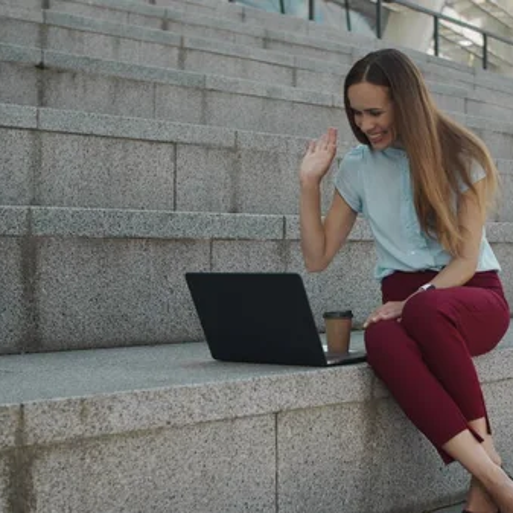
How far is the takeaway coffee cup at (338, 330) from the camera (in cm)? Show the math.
Endpoints: (337, 310), (341, 355)
Actual size ≈ 15.1 cm
Size in pixels = √((341 - 337)² + (355 - 310)²) = 45 px
Focal length ≈ 1200 px
Distance from the camera = focal length × actual size / size in pixels = 1200 × 15.1 / 45 = 402.7 cm
